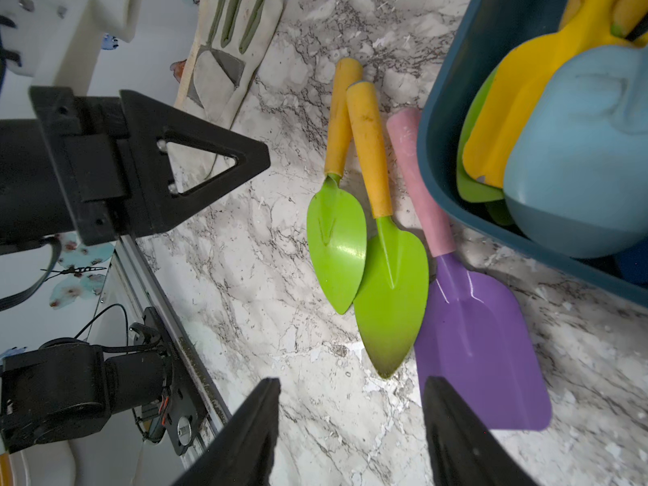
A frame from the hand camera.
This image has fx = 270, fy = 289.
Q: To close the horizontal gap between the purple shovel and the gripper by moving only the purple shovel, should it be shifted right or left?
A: left
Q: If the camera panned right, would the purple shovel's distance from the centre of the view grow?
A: no
